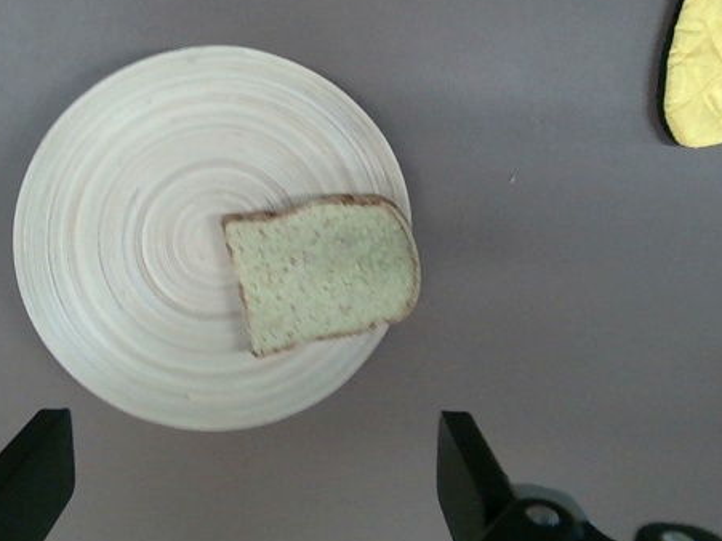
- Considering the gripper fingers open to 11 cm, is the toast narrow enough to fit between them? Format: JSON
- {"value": false}
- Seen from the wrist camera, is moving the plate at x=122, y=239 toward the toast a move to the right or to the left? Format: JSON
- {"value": "right"}
